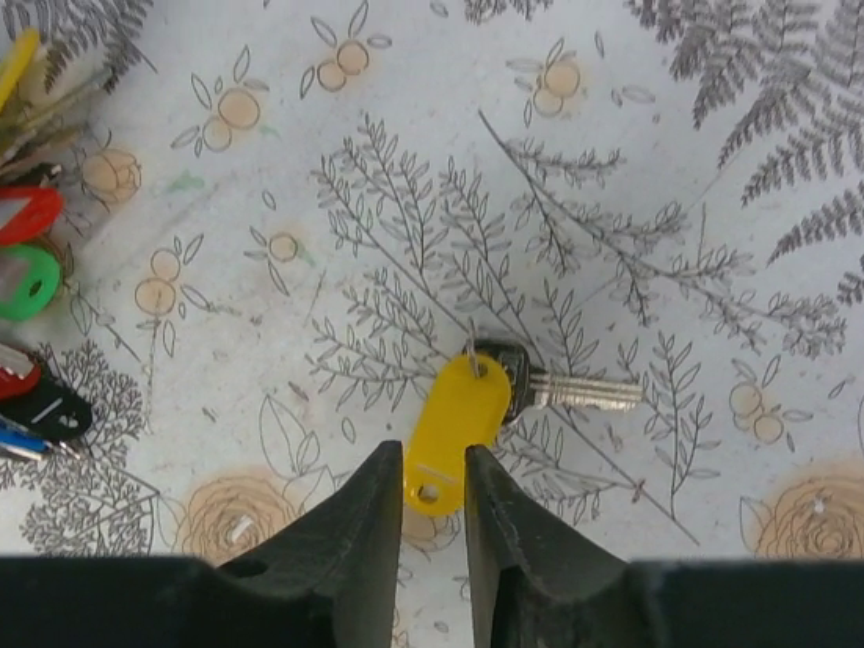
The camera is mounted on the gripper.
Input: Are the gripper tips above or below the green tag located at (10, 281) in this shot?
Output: The gripper tips appear below the green tag located at (10, 281) in the shot.
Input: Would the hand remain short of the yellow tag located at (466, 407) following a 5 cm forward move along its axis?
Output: No
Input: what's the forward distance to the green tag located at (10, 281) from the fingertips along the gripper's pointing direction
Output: Roughly 53 mm ahead of the tips.
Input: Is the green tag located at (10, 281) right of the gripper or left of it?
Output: Left, that's it.
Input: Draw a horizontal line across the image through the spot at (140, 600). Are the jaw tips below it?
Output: No.
